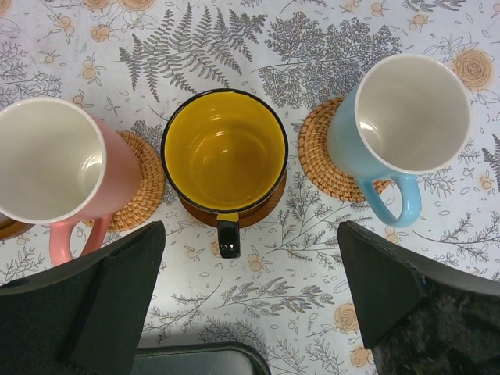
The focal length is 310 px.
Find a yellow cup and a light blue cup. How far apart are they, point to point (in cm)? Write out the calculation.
Yellow cup: pixel (224, 148), depth: about 29.7 cm
Light blue cup: pixel (410, 113), depth: about 25.0 cm
Offset across the image: about 15.9 cm
Depth offset = 29.7 - 25.0 = 4.7 cm
Total distance = sqrt(offset across the image^2 + depth offset^2) = sqrt(15.9^2 + 4.7^2) = 16.6 cm
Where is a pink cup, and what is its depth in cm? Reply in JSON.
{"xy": [51, 160], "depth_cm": 24.6}
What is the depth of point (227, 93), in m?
0.22
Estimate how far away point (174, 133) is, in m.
0.22
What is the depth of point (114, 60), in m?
0.31
